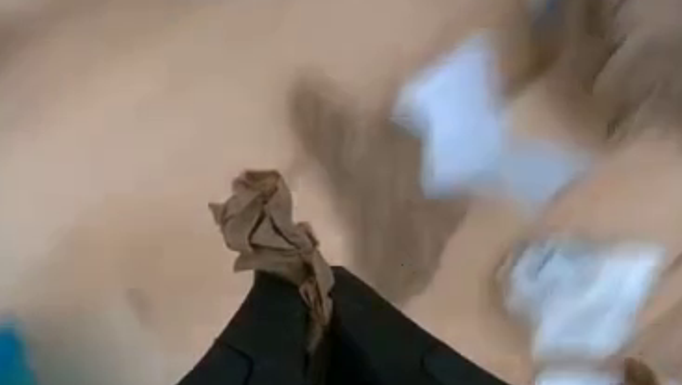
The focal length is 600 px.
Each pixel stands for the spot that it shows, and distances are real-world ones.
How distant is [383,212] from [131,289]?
0.13 m

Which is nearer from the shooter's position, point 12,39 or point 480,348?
point 12,39

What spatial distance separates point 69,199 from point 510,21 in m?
0.24

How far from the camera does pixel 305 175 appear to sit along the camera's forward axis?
11.98 inches

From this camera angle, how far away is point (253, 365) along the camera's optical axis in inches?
2.65

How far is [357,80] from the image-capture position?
0.31m

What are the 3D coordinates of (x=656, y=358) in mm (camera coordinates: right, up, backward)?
(163, -86, -338)

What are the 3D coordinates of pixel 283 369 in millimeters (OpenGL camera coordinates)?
(-7, -20, -67)

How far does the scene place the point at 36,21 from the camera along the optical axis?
0.920 feet

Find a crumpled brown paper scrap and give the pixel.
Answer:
[272,229]

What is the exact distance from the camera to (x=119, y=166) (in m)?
0.29

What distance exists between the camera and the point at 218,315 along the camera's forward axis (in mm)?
293

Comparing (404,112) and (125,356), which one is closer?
(125,356)

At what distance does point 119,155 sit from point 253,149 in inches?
2.62

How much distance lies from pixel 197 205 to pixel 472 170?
0.14m

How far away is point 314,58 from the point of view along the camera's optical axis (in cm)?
30.8

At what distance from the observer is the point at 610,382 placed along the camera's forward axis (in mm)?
326
